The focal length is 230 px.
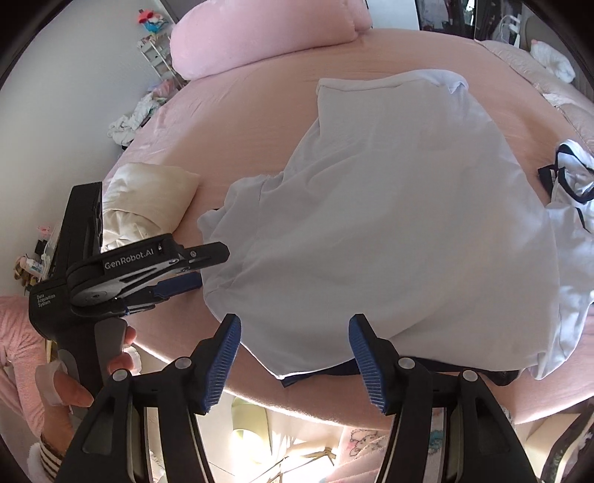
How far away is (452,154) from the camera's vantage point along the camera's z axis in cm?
17.9

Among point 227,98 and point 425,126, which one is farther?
point 227,98

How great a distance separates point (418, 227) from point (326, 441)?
0.616 metres

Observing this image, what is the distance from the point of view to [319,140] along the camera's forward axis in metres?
0.276

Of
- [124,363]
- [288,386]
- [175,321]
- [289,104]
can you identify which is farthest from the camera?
[289,104]

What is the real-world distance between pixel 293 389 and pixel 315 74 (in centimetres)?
61.6

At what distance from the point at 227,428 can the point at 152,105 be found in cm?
215.7

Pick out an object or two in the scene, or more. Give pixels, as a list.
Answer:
- pink pillow [267,37]

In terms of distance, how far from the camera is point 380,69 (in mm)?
368

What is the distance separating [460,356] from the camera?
0.124m

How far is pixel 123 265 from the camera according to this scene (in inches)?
4.53

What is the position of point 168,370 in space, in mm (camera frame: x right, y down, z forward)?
(-48, 42, 68)

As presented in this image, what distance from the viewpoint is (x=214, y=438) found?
0.569 meters

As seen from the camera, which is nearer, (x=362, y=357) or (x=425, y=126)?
(x=362, y=357)

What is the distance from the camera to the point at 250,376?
18.3 centimetres

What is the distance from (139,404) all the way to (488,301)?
214 mm

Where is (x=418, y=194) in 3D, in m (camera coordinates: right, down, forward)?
(0.104, -0.055, 0.172)

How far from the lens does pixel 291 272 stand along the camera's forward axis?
0.624 ft
